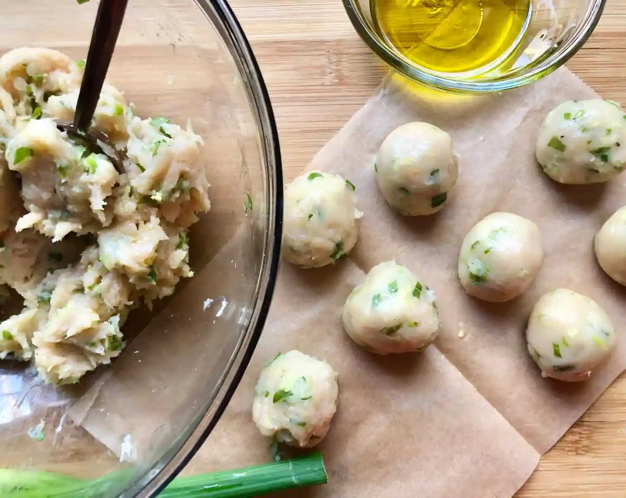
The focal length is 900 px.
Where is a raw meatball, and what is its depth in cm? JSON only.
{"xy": [296, 399], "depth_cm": 35.6}
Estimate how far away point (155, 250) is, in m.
0.334
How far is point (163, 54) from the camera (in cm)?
35.8
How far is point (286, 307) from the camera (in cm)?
37.9
